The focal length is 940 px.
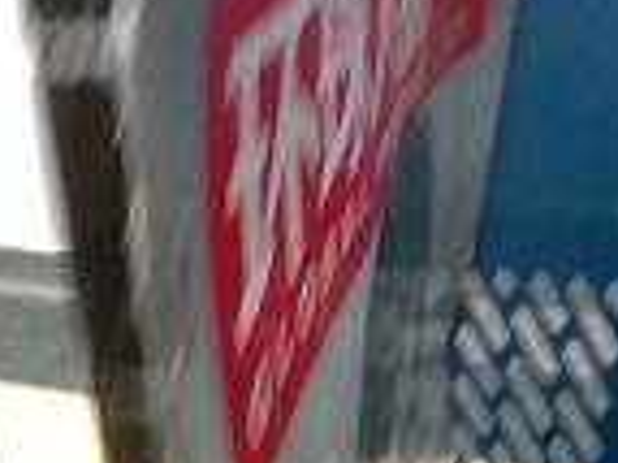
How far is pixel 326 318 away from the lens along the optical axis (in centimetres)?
11.5

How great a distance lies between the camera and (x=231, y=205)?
77 millimetres

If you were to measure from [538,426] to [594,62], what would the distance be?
12.0 centimetres

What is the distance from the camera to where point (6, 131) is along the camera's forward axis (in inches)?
62.31

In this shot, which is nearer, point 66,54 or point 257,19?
point 66,54

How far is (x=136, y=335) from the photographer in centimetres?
6.2

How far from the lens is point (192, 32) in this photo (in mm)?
65

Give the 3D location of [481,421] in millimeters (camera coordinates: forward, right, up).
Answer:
(311, 56, -63)

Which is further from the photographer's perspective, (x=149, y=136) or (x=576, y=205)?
(x=576, y=205)

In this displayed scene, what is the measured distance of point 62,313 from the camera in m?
1.630

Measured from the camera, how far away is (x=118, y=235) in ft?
0.194

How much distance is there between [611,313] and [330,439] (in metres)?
0.181

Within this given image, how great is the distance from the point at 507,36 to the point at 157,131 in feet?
0.681

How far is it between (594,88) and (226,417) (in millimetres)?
200

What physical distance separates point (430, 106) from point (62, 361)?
1.396 m

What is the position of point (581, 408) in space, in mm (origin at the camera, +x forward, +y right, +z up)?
(299, 85, -56)

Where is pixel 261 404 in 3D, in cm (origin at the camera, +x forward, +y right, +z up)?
(9.0, -0.5, -1.7)

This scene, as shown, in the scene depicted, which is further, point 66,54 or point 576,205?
point 576,205

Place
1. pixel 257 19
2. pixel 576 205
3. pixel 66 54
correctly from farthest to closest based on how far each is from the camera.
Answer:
1. pixel 576 205
2. pixel 257 19
3. pixel 66 54

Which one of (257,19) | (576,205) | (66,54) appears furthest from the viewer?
(576,205)

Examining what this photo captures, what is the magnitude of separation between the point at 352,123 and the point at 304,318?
2.9cm

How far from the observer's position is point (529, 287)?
0.937ft

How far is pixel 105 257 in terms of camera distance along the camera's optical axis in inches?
2.35
